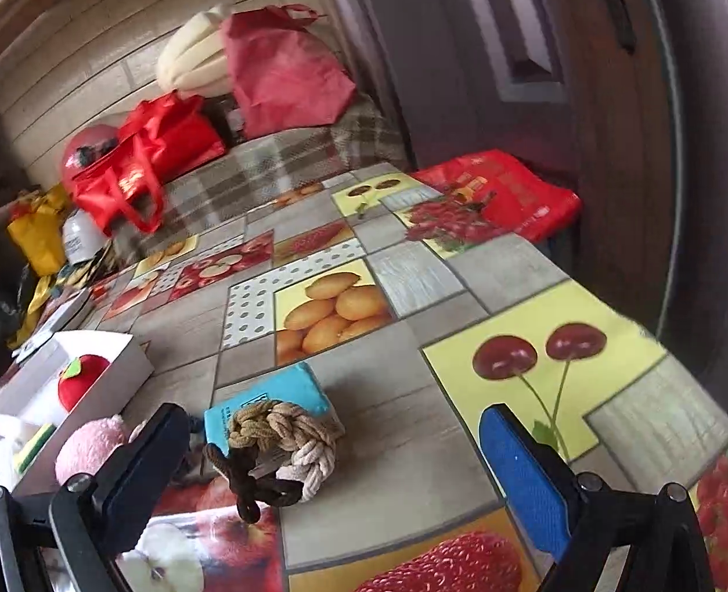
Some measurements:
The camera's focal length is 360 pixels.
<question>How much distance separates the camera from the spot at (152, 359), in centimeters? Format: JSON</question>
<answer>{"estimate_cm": 32.4}</answer>
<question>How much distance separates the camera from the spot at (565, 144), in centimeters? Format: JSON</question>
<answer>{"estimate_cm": 50.1}</answer>
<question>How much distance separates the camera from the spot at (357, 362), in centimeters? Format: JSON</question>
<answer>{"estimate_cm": 24.4}</answer>
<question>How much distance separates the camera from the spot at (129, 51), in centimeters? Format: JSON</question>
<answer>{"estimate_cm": 76.7}</answer>
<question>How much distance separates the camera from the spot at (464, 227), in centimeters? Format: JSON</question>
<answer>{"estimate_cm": 34.9}</answer>
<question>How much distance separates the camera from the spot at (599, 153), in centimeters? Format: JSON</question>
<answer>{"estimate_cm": 41.8}</answer>
